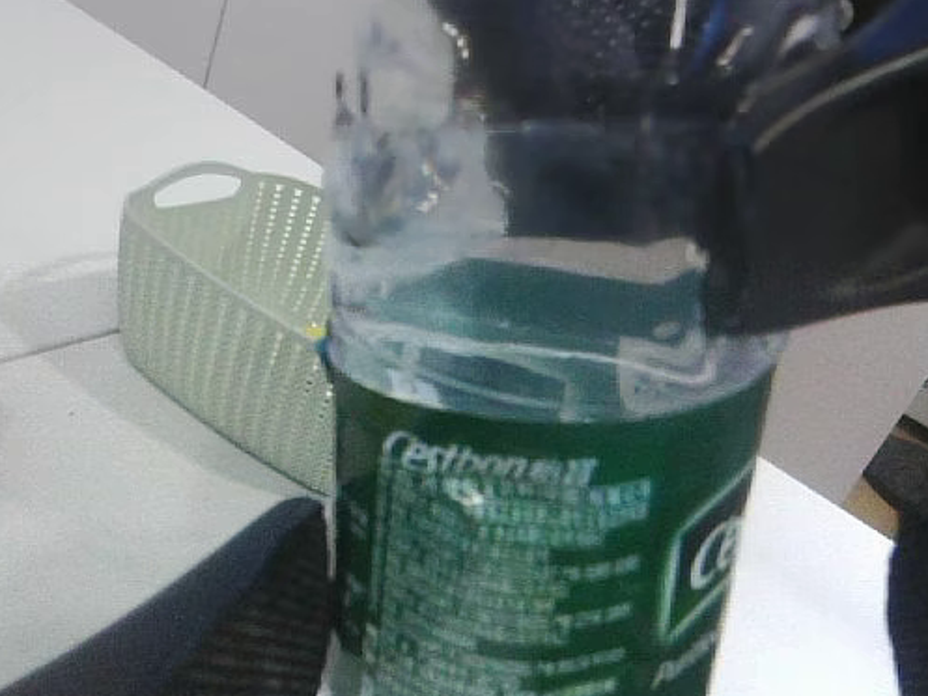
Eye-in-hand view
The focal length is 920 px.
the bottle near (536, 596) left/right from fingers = 8 millimetres to the left
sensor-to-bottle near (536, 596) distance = 95 millimetres
